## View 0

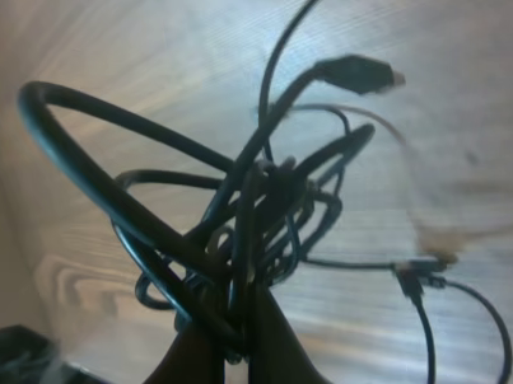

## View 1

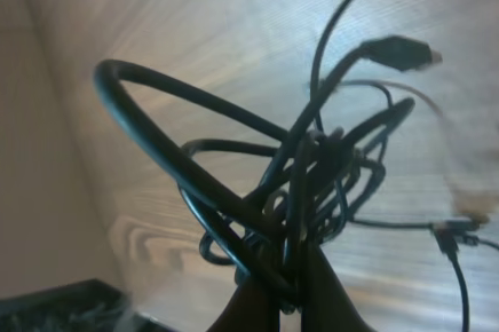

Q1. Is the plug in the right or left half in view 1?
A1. Right.

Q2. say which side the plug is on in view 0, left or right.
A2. Right.

